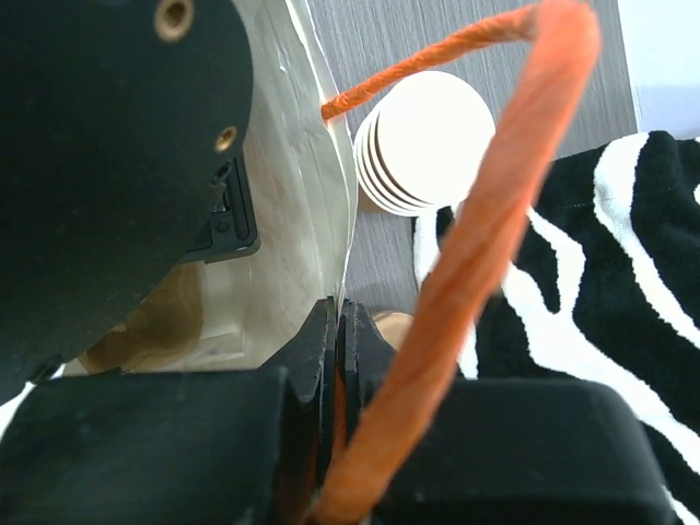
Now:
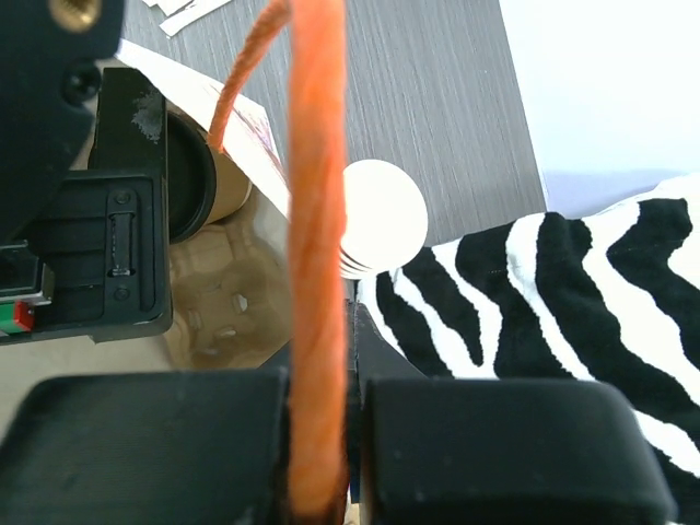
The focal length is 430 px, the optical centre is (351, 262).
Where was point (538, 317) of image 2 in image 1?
[631, 259]
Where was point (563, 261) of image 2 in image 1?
[669, 192]
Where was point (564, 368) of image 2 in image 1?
[662, 318]
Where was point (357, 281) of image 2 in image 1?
[414, 218]
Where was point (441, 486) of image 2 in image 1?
on the gripper
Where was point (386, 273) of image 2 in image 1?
[448, 209]
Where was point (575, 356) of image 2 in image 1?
[677, 304]
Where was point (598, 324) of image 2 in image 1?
out of view
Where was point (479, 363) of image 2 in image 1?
[555, 310]
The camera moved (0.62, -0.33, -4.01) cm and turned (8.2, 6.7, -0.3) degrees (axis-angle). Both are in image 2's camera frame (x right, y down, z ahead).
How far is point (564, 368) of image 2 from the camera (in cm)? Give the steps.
In image 1: (662, 318)
Lens distortion: small
With the camera's turn undone = (662, 318) rotated by (-8.2, -6.7, 0.3) degrees = (598, 377)
Disparity in x = 598 - 564 = 34 px
Pixels from centre = 598 - 351 = 247 px
Depth = (focal length * move right - pixels from centre * move ahead) / disparity = (430 * 0.62 - 247 * (-4.01)) / 34 = (266.6 - (-990.47)) / 34 = 1257.07 / 34 = 37.0 cm
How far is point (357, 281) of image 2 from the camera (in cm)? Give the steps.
In image 1: (414, 218)
Lens distortion: small
With the camera's turn undone = (414, 218) rotated by (-8.2, -6.7, 0.3) degrees = (363, 280)
Disparity in x = 363 - 357 = 6 px, too small to triangulate
Depth by eye ≈ 47.4 cm
